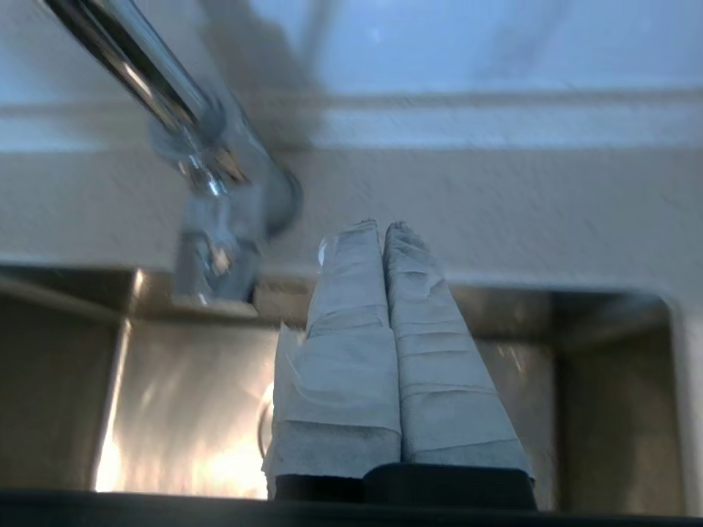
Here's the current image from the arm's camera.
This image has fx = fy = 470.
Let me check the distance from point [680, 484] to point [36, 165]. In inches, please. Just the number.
19.3
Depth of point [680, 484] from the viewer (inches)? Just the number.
10.7
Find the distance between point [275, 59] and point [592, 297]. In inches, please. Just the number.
9.6
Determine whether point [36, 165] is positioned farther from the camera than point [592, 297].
Yes.
